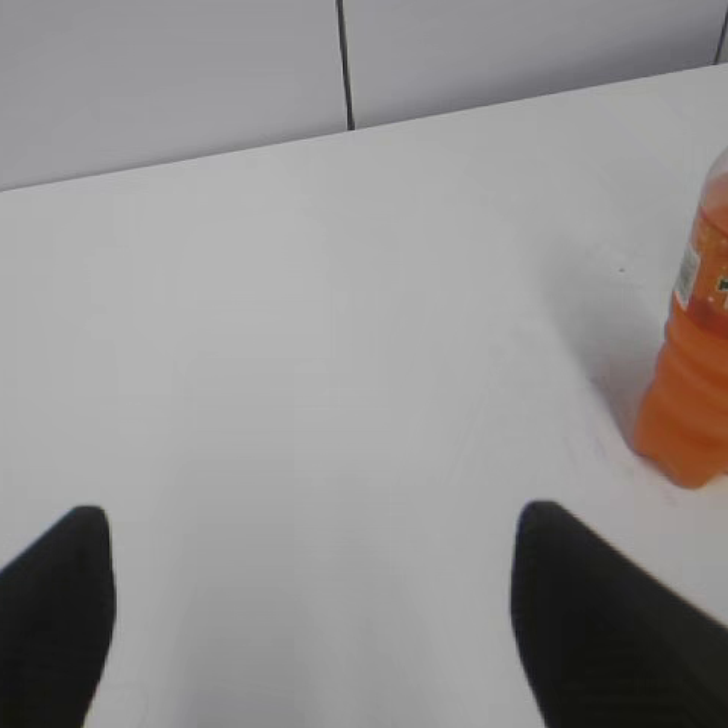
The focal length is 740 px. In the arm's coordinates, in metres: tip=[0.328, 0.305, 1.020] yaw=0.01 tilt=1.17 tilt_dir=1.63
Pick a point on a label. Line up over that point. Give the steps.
Label: pixel (727, 287)
Where the gripper would land: below the picture
Offset right in the picture ≈ 0.168 m
Offset up in the picture ≈ 0.185 m
Picture right, in the arm's axes = (cos(yaw), sin(yaw)) = (cos(0.01), sin(0.01)) = (1.000, 0.010)
Picture up, in the arm's axes = (-sin(yaw), cos(yaw)) = (-0.010, 1.000)
Move = offset right × picture right + offset up × picture up = 0.168 × (1.000, 0.010) + 0.185 × (-0.010, 1.000) = (0.166, 0.187) m
New position = tip + move = (0.328, 0.305) + (0.166, 0.187) = (0.494, 0.492) m
Length of the move = √(0.166² + 0.187²) = 0.250 m
Already lined up (within 0.02 m)? 0.250 ≥ 0.02, so no
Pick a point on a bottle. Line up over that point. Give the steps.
Bottle: pixel (704, 413)
Where the gripper would land: below the picture
Offset right in the picture ≈ 0.173 m
Offset up in the picture ≈ 0.174 m
Picture right, in the arm's axes = (cos(yaw), sin(yaw)) = (cos(0.01), sin(0.01)) = (1.000, 0.010)
Picture up, in the arm's axes = (-sin(yaw), cos(yaw)) = (-0.010, 1.000)
Move = offset right × picture right + offset up × picture up = 0.173 × (1.000, 0.010) + 0.174 × (-0.010, 1.000) = (0.171, 0.176) m
New position = tip + move = (0.328, 0.305) + (0.171, 0.176) = (0.499, 0.481) m
Length of the move = √(0.171² + 0.176²) = 0.245 m
Already lined up (within 0.02 m)? 0.245 ≥ 0.02, so no
